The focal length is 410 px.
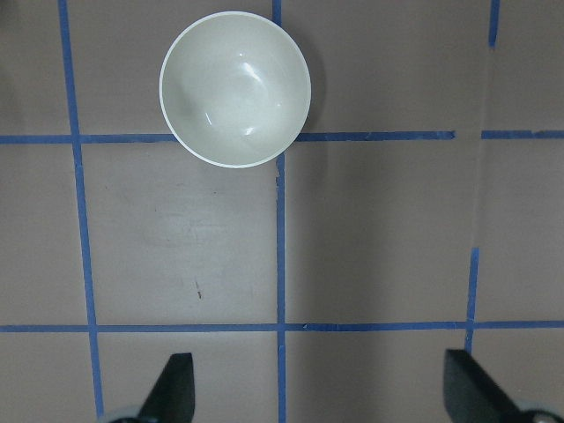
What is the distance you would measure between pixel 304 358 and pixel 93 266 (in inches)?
11.73

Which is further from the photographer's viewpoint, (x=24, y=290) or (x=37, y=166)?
(x=24, y=290)

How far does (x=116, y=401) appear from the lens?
566 millimetres

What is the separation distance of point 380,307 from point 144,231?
0.314 meters

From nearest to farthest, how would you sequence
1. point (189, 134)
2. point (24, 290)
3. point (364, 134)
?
point (189, 134) → point (364, 134) → point (24, 290)

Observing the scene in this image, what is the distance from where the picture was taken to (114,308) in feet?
1.757

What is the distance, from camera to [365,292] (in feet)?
1.731

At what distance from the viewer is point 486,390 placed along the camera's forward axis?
0.379 ft

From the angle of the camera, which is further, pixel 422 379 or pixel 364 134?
pixel 422 379

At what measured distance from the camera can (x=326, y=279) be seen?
0.524 metres

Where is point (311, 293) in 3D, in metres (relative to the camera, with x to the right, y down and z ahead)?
(0.028, 0.106, 0.528)

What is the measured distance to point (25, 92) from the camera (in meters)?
0.475

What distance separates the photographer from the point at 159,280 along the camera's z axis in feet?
1.726

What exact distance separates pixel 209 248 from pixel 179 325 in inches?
4.49

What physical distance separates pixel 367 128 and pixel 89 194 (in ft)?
1.128

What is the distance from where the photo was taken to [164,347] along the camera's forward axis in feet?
1.788

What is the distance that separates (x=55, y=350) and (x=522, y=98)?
666 mm

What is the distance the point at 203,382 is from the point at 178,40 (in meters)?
0.426

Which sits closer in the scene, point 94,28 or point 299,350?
point 94,28

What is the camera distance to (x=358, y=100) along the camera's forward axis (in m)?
0.476

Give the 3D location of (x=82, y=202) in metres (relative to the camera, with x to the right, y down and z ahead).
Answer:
(-0.254, -0.010, 0.505)

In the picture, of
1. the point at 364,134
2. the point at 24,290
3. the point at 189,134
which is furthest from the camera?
the point at 24,290

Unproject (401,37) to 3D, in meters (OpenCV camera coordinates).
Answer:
(0.124, -0.192, 0.458)
